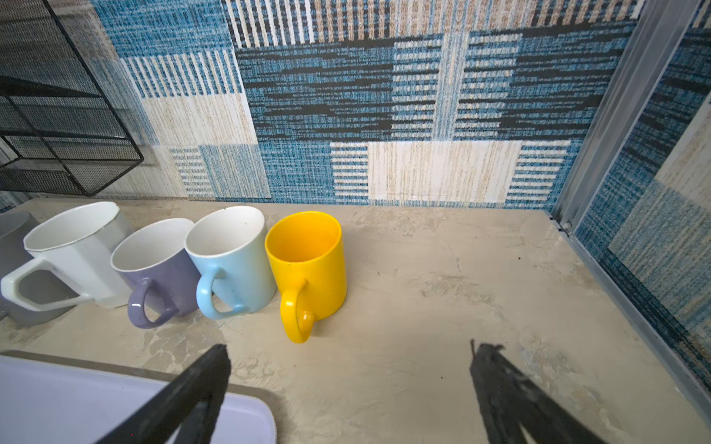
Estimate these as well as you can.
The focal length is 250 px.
- Of two statements, 'the handle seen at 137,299 is left of the centre' and 'the handle is right of the centre', which is true, the second or the first?
= the first
- From the camera's view, which side of the yellow mug seen at 304,239 should I push, left or right, to slide it away from the handle?
= left
